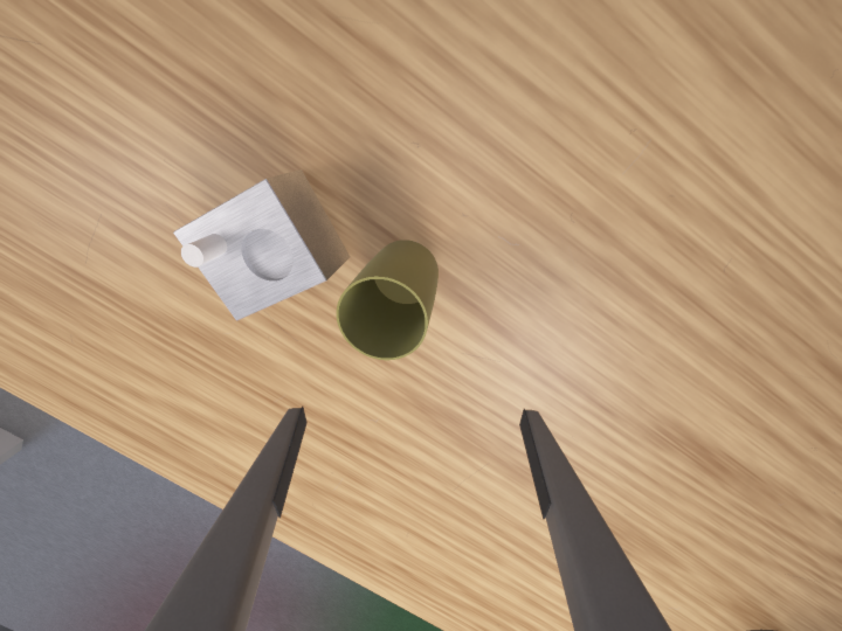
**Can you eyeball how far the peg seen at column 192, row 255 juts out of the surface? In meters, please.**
0.021 meters

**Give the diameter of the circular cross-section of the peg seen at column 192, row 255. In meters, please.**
0.012 meters

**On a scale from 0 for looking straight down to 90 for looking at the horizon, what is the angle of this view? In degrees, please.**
27 deg

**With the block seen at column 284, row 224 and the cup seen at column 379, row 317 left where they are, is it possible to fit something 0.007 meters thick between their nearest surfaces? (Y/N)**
Y

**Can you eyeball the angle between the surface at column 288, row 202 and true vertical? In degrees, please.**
1 deg

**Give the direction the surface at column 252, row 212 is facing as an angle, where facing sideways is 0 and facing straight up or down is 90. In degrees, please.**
90 deg

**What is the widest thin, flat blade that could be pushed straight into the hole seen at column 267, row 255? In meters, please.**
0.030 meters

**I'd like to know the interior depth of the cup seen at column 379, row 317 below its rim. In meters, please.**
0.066 meters

